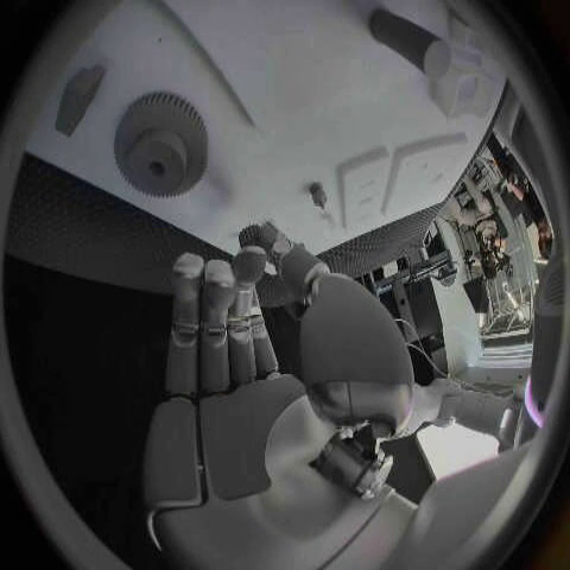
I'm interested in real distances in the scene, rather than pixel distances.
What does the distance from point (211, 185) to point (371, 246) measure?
0.350 m

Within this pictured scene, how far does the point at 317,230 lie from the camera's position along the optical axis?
22.1cm

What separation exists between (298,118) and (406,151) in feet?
0.374

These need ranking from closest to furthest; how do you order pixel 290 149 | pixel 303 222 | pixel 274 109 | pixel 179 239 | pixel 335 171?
pixel 274 109
pixel 290 149
pixel 335 171
pixel 179 239
pixel 303 222

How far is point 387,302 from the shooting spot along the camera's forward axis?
1.021 metres

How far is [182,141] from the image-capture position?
64mm

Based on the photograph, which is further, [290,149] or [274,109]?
[290,149]

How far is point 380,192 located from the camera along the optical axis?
0.159 metres

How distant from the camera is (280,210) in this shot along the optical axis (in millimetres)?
166

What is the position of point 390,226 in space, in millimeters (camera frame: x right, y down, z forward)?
(213, -92, 261)

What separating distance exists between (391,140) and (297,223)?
129 millimetres

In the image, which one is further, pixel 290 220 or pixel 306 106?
pixel 290 220

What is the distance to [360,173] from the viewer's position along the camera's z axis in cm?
12.8

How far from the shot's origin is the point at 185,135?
0.206ft

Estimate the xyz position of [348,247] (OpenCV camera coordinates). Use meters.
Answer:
(0.141, -0.062, 0.311)

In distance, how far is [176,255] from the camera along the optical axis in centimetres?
18.6

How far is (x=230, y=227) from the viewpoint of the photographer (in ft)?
0.553

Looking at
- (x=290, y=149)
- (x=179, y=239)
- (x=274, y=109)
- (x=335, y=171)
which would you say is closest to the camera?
(x=274, y=109)

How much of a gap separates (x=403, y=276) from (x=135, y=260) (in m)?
1.194

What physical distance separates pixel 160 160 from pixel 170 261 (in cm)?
16.0

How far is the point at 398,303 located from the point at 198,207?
1185mm

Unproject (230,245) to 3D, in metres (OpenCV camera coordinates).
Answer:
(-0.064, -0.041, 0.199)
